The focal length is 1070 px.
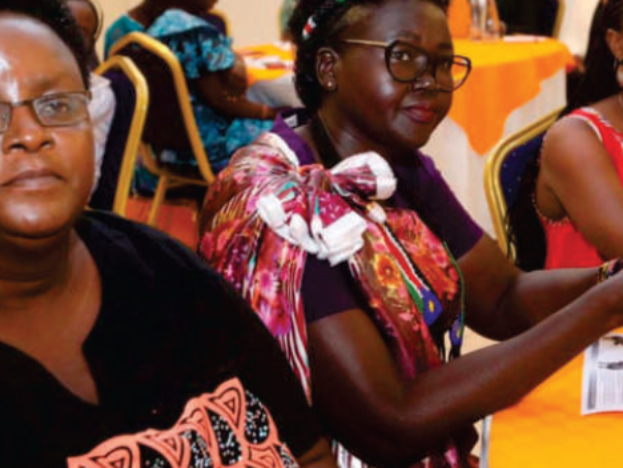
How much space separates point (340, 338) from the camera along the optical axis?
153 cm

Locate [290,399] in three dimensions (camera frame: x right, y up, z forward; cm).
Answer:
(-3, -21, 139)

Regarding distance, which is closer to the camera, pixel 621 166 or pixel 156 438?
pixel 156 438

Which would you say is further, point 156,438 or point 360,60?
point 360,60

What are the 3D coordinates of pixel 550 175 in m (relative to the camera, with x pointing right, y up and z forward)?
(0.53, 0.13, 2.40)

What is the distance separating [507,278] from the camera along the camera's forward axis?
2.03 meters

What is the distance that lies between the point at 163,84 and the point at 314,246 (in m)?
2.98

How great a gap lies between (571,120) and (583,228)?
0.87 feet

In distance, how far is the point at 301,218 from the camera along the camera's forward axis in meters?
1.56

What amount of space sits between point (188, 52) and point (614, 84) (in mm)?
2351

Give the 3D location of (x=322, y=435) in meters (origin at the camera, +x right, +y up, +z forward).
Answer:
(0.02, -0.27, 1.46)

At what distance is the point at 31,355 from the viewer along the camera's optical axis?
4.03 ft

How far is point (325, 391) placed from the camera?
155 centimetres

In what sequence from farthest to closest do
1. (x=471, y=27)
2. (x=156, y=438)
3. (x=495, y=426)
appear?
(x=471, y=27) → (x=495, y=426) → (x=156, y=438)

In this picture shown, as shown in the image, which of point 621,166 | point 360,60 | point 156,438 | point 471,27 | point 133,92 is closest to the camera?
point 156,438

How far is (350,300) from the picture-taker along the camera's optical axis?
5.12 feet

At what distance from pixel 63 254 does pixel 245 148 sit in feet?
1.89

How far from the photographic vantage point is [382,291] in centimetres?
162

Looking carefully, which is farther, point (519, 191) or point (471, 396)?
point (519, 191)

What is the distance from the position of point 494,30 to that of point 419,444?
5.01 metres

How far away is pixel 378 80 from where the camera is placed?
69.0 inches

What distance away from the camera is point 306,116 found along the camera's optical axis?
2000 millimetres

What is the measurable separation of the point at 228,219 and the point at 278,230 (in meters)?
0.12
